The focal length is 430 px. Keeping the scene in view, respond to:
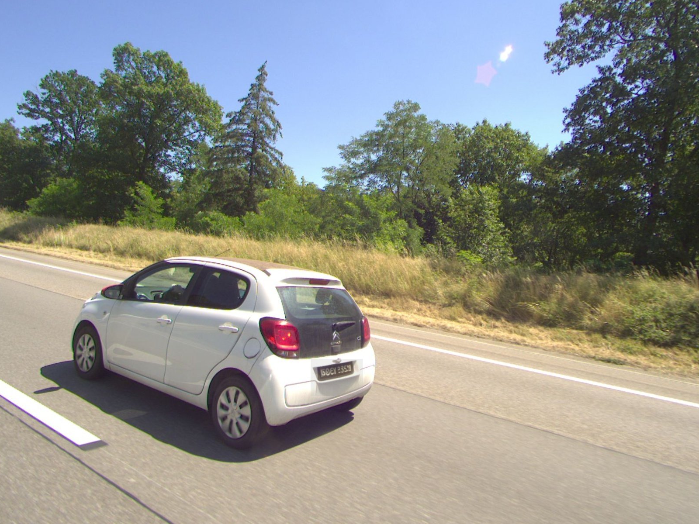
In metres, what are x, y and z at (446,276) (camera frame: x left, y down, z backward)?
(-3.86, 0.57, -16.98)

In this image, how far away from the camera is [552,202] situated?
2085 centimetres

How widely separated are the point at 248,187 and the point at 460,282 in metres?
22.2

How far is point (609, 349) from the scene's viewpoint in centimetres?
1175

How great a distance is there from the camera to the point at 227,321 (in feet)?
12.2

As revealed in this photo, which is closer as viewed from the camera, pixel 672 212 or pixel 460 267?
pixel 460 267

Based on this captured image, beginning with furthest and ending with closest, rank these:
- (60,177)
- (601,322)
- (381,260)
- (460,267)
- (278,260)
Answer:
1. (60,177)
2. (278,260)
3. (381,260)
4. (460,267)
5. (601,322)

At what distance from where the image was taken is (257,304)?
13.1ft

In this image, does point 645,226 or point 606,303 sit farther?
point 645,226

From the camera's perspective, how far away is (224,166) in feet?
110

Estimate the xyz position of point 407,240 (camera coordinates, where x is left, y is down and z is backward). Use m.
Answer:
(-3.61, -1.29, -26.64)

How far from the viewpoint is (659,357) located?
11.2 metres

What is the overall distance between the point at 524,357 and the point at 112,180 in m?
42.6

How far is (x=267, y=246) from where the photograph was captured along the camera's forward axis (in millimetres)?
24500

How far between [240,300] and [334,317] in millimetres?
1647

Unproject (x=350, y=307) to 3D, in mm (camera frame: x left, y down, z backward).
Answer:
(-6, 313, -3055)

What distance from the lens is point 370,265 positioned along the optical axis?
19.0 metres

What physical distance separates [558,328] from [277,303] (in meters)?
12.5

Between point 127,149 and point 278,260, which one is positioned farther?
point 127,149

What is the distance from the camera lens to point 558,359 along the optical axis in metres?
10.8

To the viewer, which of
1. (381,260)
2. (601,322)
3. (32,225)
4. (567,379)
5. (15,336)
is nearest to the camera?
(15,336)

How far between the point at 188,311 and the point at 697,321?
1407 cm

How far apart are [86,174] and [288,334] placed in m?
43.3
